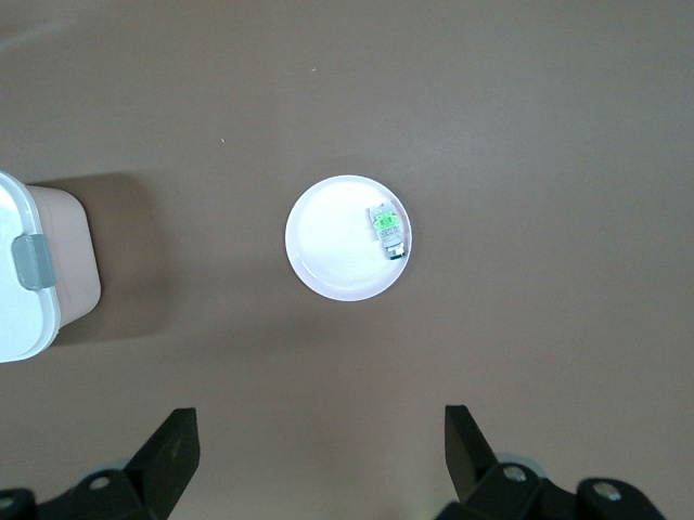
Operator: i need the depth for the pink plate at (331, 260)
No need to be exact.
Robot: 0.63 meters
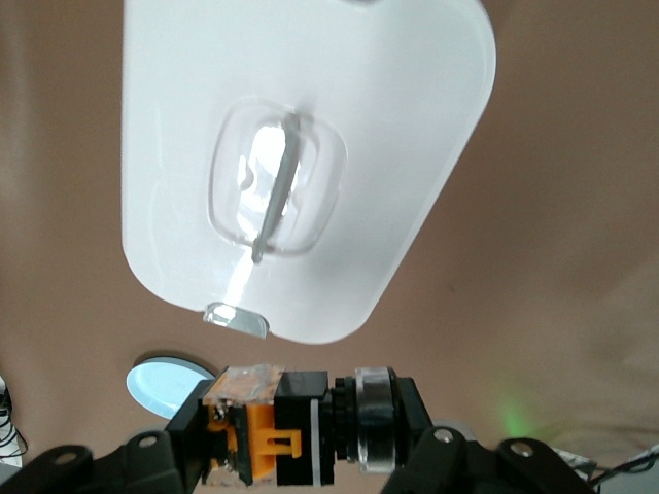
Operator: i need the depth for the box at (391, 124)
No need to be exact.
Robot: 0.27 meters
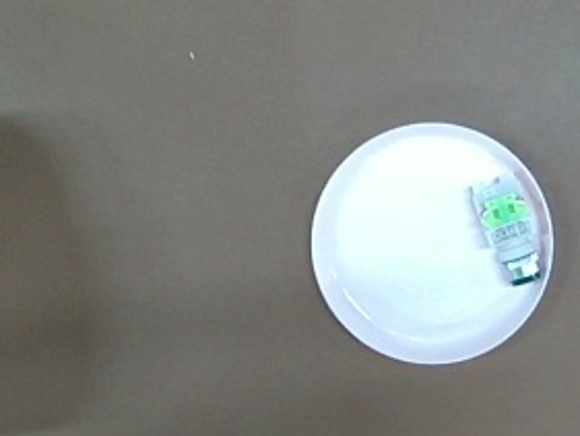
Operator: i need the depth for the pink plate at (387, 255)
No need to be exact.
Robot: 0.62 meters
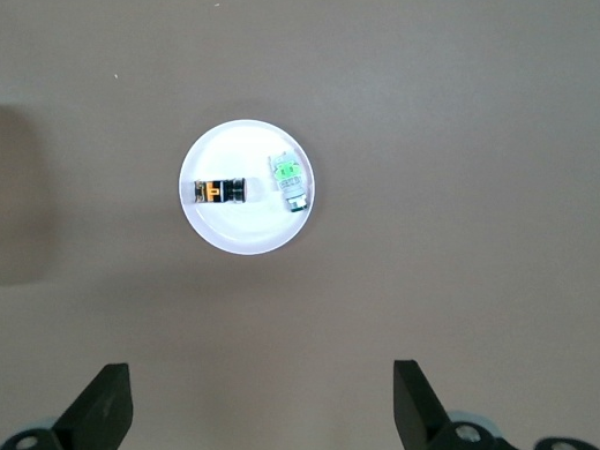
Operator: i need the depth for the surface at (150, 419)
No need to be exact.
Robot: 0.68 meters
